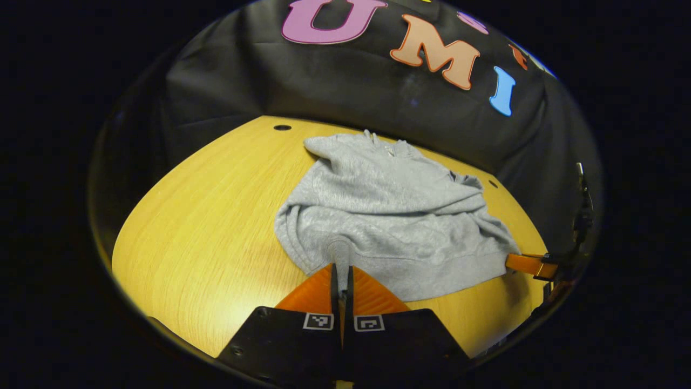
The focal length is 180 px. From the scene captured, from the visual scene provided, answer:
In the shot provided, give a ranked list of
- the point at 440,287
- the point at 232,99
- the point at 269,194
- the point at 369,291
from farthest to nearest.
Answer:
the point at 232,99 → the point at 269,194 → the point at 440,287 → the point at 369,291

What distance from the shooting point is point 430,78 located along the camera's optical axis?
1.210 feet

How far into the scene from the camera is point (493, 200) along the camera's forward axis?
1.274 feet

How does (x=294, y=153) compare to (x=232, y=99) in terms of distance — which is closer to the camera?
(x=294, y=153)

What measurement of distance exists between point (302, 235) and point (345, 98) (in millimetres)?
493

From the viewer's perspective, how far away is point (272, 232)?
0.173 m

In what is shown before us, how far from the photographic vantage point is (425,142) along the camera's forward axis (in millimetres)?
540

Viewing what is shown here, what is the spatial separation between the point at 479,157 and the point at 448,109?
0.287m

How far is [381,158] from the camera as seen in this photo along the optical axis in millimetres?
345

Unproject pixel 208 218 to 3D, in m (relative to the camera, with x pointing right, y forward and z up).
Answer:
(-0.165, 0.159, -0.028)

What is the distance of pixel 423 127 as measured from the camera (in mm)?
499

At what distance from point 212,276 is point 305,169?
23.0cm

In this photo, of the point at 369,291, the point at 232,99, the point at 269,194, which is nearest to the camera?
the point at 369,291

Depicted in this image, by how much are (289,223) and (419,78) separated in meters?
0.579

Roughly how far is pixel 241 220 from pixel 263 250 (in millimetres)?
53

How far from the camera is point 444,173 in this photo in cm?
36.1

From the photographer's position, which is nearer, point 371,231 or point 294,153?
point 371,231

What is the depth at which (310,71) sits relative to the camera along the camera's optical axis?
380 mm

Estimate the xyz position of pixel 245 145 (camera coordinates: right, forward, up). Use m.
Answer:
(-0.220, 0.320, 0.134)

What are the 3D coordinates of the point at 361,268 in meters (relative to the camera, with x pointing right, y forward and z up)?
(0.015, 0.151, -0.076)

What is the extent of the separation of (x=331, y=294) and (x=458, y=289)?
16.3 cm

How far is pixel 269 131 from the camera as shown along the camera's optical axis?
1.312 ft

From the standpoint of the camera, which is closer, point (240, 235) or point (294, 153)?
point (240, 235)
